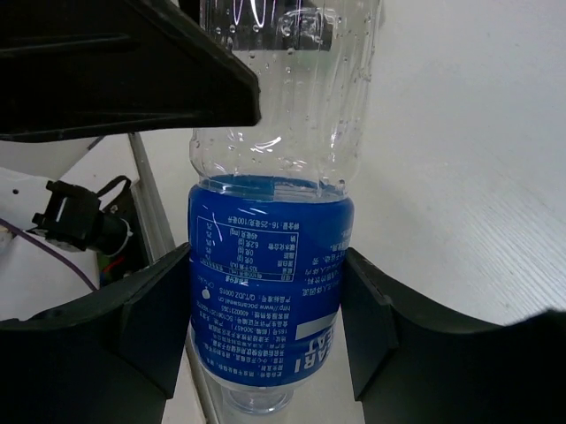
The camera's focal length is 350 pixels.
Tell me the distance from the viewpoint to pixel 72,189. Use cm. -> The camera is 48.3 cm from pixel 72,189.
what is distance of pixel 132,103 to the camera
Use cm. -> 10.6 cm, roughly.
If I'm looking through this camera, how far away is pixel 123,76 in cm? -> Depth: 10.2 cm.
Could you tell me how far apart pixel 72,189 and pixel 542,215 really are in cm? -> About 56.2 cm, straight-line.
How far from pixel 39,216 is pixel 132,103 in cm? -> roughly 43.0 cm
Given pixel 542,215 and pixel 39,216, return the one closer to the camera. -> Pixel 542,215 is closer to the camera.
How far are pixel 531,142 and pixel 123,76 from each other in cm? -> Looks like 38.5 cm.
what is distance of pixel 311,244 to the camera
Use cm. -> Estimated at 11.4 cm.
